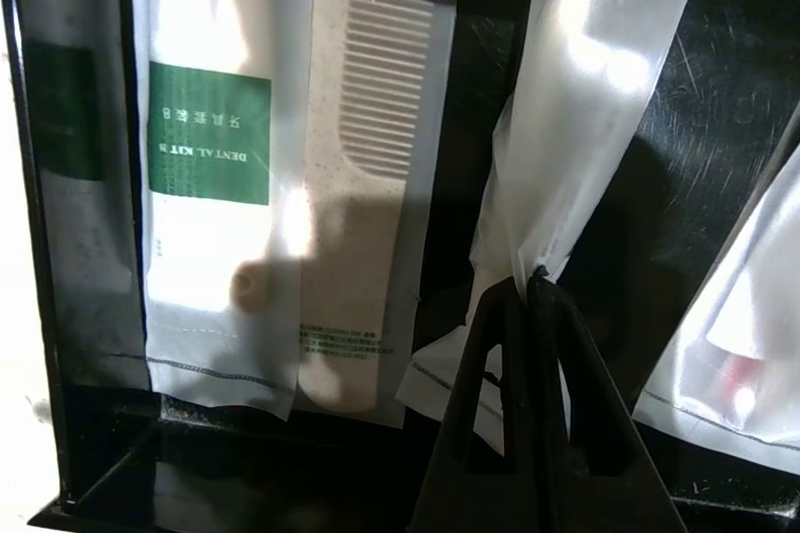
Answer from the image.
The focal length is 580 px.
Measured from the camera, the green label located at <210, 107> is 12.5 cm away.
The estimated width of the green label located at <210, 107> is 2.6 cm.
